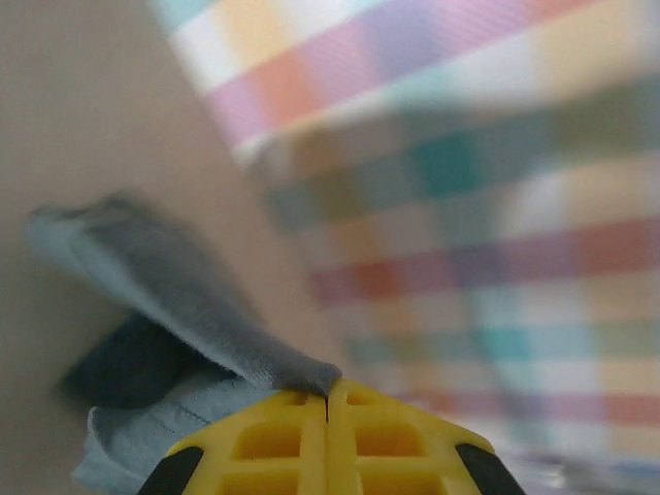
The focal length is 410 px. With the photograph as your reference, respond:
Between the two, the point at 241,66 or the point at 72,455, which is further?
the point at 241,66

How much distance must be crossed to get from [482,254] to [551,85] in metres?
0.25

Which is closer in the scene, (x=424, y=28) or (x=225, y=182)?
(x=424, y=28)

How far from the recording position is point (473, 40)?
17.73 inches

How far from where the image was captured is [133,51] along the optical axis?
49.8cm

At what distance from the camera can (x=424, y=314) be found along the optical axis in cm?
71.6

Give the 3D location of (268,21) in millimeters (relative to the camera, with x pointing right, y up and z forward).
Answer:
(-71, 292, 515)

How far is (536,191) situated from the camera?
52.4 centimetres

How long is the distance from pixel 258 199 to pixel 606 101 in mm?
478

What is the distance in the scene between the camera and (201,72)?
588 mm

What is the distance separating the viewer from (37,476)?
347mm

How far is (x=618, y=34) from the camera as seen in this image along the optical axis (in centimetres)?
40.4

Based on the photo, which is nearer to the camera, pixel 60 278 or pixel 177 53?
pixel 60 278

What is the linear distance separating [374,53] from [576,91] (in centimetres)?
23.3

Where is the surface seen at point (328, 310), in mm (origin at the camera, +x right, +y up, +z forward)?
(9, -121, 790)

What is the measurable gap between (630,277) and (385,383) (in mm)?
499

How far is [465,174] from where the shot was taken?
0.54m
